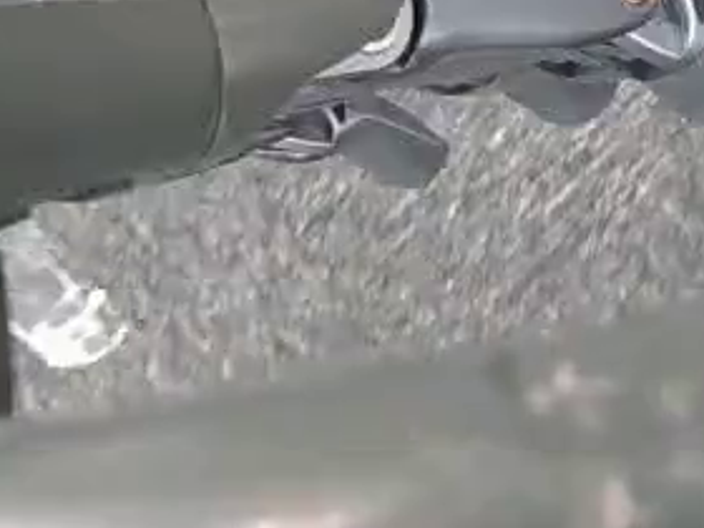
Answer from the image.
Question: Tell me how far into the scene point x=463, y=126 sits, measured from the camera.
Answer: 0.502 meters, roughly.

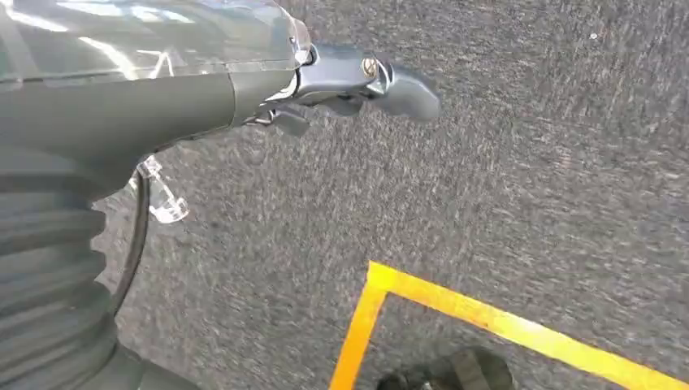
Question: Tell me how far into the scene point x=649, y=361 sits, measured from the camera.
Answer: 0.384 meters, roughly.

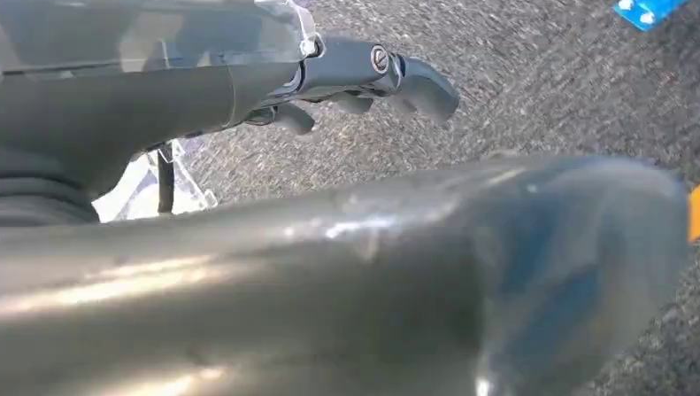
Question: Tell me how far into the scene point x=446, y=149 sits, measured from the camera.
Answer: 0.480 meters, roughly.

